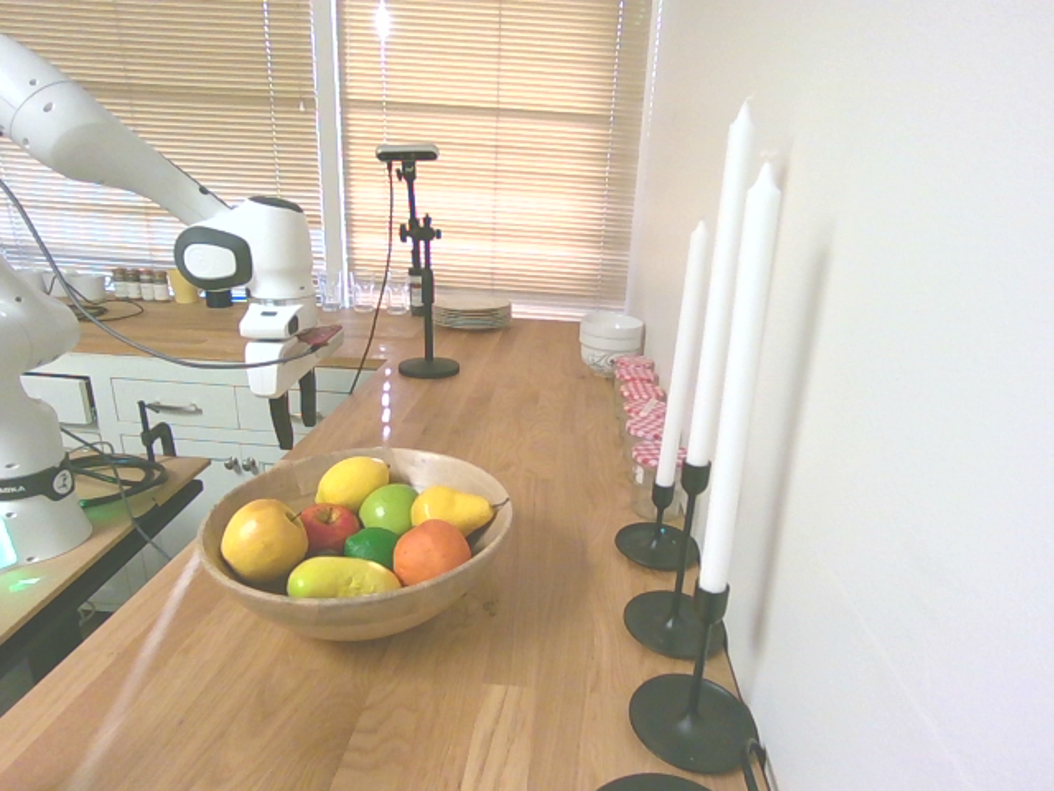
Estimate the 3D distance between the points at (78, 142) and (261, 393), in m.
0.38
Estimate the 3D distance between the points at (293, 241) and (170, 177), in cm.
23.3
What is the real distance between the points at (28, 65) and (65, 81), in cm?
3.7
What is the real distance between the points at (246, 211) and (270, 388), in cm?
23.4
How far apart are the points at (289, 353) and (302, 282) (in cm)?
10.1
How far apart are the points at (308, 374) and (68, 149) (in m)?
0.41
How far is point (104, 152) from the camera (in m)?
0.84
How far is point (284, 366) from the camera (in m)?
0.89
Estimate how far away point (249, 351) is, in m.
0.85
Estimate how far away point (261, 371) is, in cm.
85.6
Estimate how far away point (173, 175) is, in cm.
92.7
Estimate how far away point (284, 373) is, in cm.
89.0
